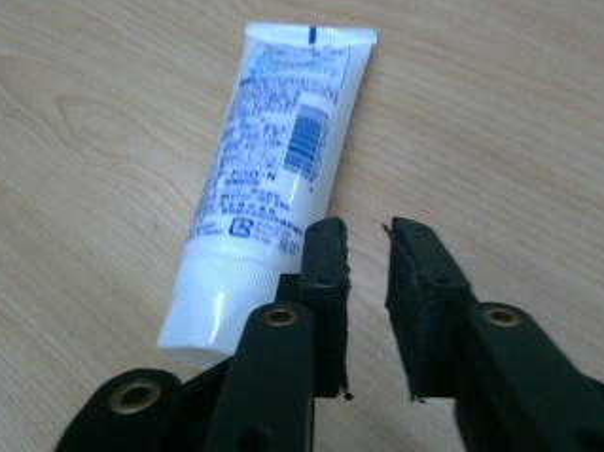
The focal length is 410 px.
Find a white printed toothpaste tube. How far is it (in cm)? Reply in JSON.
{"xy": [305, 61], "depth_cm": 16.6}
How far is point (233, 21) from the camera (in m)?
0.21
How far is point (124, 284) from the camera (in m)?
0.15
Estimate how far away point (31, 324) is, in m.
0.15
